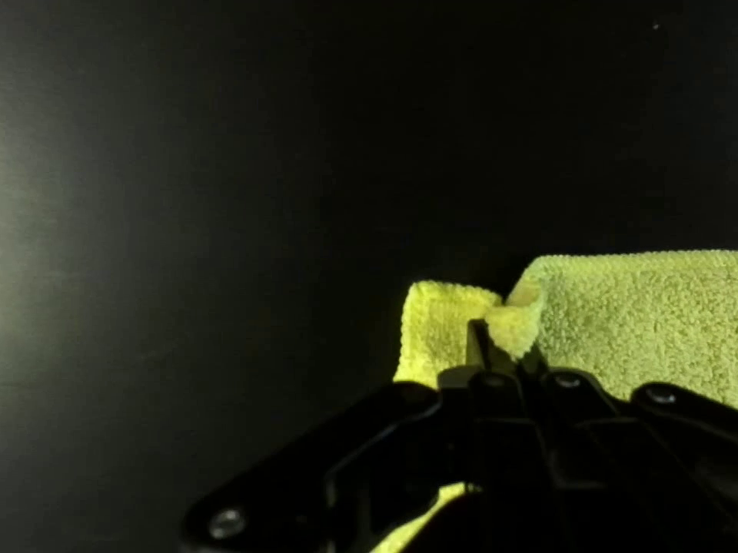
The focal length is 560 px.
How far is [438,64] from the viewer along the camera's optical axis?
157mm

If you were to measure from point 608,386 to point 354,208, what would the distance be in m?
0.10

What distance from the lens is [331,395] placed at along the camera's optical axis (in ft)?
0.61

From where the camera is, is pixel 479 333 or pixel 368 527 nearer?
pixel 368 527

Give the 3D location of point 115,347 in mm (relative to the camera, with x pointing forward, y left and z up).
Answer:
(175, 77, -22)

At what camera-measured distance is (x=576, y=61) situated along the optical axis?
0.16m

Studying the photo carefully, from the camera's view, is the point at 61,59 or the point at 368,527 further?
the point at 61,59

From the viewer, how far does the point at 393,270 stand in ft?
0.58

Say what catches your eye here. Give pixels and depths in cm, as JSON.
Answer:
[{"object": "towel", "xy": [709, 330], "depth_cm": 17.7}]

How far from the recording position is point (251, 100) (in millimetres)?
156

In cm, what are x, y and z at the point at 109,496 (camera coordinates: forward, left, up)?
(19.1, 8.6, -7.3)

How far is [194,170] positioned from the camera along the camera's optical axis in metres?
0.16

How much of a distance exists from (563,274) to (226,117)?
110mm

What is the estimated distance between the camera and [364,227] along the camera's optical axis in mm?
170

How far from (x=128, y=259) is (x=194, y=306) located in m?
0.02

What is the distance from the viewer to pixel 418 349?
177 millimetres
